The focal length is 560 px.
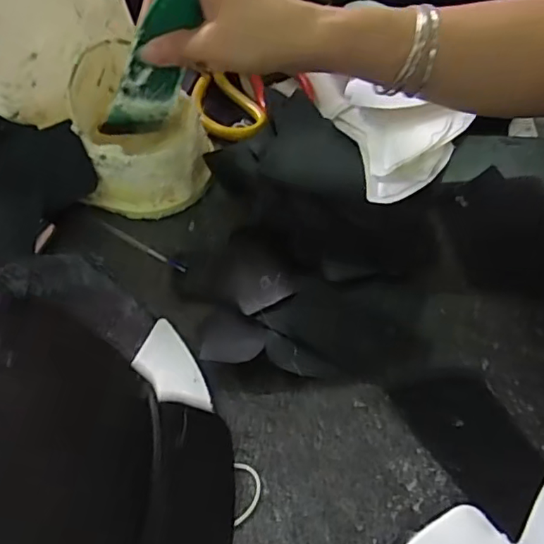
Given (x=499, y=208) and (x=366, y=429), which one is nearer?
(x=366, y=429)

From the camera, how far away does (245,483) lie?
34.4 cm

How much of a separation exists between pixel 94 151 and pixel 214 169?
0.087m

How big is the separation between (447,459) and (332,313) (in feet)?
0.385

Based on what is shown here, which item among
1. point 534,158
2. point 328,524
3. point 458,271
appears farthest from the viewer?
point 534,158

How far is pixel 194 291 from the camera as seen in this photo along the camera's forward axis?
0.410 m

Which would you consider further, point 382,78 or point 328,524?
point 382,78

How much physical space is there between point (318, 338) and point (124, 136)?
21.2 cm

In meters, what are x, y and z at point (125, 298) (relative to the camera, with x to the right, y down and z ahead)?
(-0.105, 0.019, 0.414)

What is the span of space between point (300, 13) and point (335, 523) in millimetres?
307

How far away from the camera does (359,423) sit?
357 mm

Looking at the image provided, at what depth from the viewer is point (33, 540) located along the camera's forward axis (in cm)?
18.7

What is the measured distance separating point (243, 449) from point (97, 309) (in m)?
0.145

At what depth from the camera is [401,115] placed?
1.517ft

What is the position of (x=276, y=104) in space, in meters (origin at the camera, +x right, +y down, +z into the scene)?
(0.004, -0.139, 0.468)

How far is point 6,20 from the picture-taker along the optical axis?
382mm

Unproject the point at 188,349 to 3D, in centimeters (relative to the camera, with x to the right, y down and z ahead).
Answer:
(-5.5, 5.2, 38.3)

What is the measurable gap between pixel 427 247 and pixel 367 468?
163 millimetres

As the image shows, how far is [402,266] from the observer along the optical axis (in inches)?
15.71

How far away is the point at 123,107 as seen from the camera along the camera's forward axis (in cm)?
41.1

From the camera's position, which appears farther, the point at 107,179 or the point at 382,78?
the point at 107,179

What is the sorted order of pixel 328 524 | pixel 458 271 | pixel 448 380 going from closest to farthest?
pixel 328 524
pixel 448 380
pixel 458 271

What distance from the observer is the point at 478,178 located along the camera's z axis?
17.60 inches
